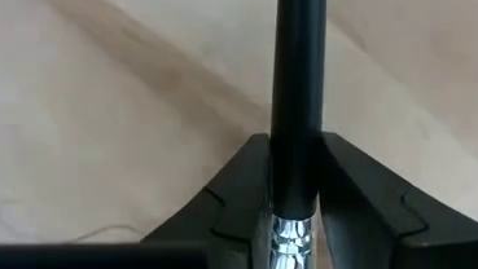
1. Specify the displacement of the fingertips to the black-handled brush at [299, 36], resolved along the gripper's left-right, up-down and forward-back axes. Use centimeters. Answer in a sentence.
You'd move 0.2 centimeters left, 3.3 centimeters up and 0.0 centimeters back.
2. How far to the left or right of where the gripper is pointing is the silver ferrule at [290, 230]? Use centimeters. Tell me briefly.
0.4 centimeters left.
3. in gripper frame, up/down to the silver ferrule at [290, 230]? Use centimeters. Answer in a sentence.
You need 1.3 centimeters down.
